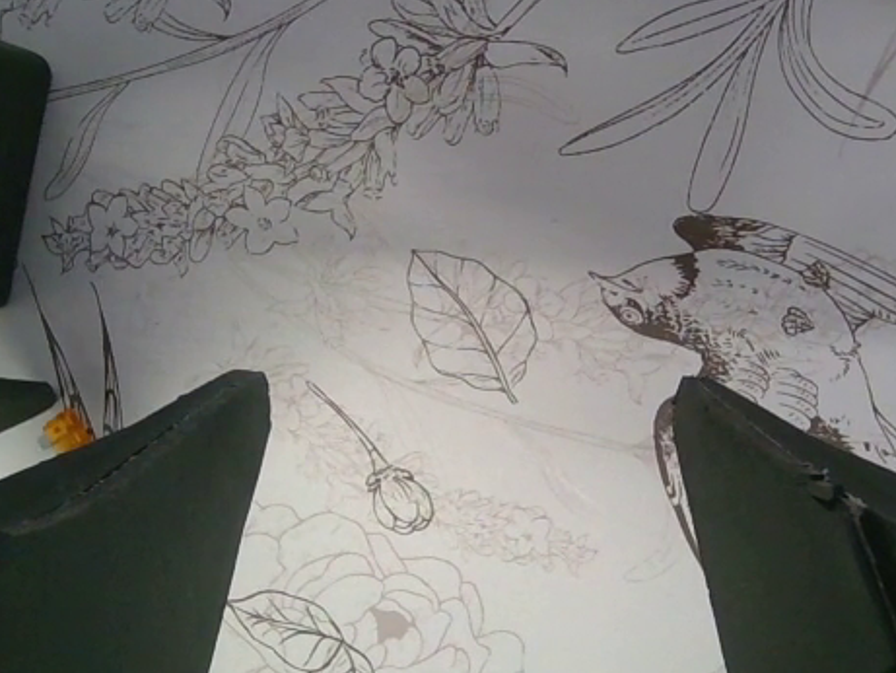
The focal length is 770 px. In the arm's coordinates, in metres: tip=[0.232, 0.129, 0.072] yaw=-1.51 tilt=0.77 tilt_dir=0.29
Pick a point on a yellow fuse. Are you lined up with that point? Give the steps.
Yellow fuse: at (68, 430)
Where the gripper would land if it went straight down: (515, 332)
Gap right in the image ≈ -0.150 m
Gap up in the image ≈ -0.038 m
Image right, in the arm's axes = (cos(yaw), sin(yaw)) = (cos(-1.51), sin(-1.51)) = (0.061, -0.998)
Image up, in the arm's axes = (-sin(yaw), cos(yaw)) = (0.998, 0.061)
Move = gap right × image right + gap up × image up = -0.150 × (0.061, -0.998) + (-0.038) × (0.998, 0.061) = (-0.047, 0.147) m
Goal = tip + move = (0.232, 0.129) + (-0.047, 0.147) = (0.185, 0.276) m
Length of the move = √((-0.047)² + 0.147²) = 0.154 m
Lined up (within 0.02 m)? 0.154 ≥ 0.02, so no
